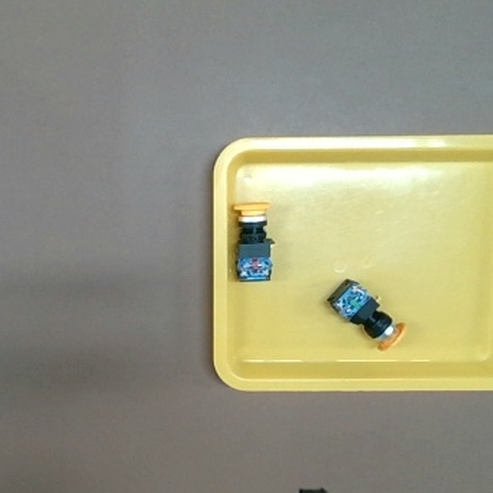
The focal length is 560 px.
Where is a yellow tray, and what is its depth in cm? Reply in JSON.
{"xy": [425, 219], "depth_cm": 59.0}
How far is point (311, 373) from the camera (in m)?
0.61
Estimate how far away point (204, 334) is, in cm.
62.2
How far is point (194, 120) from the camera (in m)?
0.58
